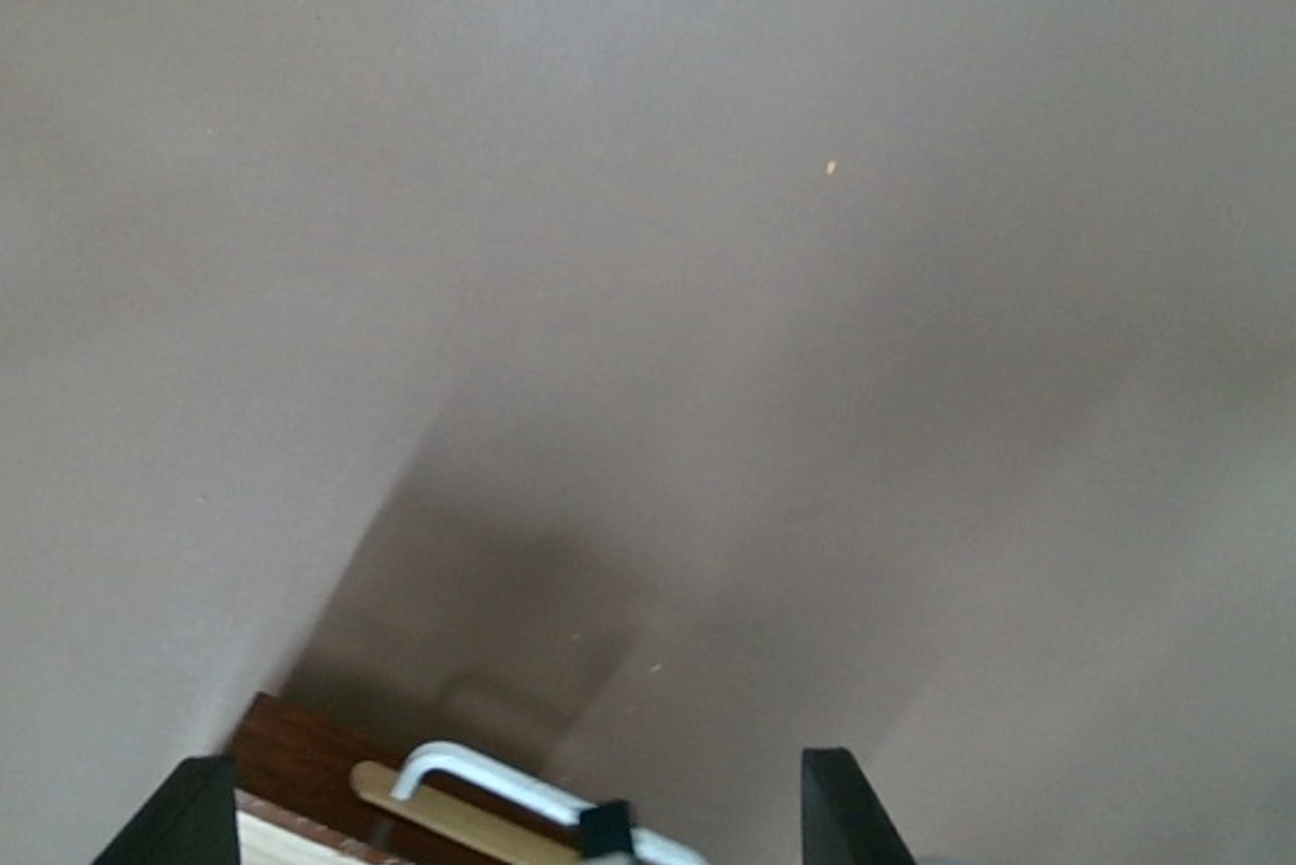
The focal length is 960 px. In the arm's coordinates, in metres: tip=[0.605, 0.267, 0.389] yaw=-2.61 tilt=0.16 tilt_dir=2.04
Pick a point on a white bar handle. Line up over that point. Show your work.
White bar handle: pixel (506, 781)
Where the gripper would land: (565, 339)
Gap right in the image ≈ -0.028 m
Gap up in the image ≈ -0.185 m
Image right, in the arm's axes = (cos(yaw), sin(yaw)) = (cos(-2.61), sin(-2.61)) = (-0.862, -0.507)
Image up, in the arm's axes = (-sin(yaw), cos(yaw)) = (0.507, -0.862)
Move = gap right × image right + gap up × image up = -0.028 × (-0.862, -0.507) + (-0.185) × (0.507, -0.862) = (-0.070, 0.174) m
Goal = tip + move = (0.605, 0.267) + (-0.070, 0.174) = (0.535, 0.441) m
Distance to move = √((-0.070)² + 0.174²) = 0.188 m
Lined up to begin with (within 0.02 m)? 0.188 ≥ 0.02, so no
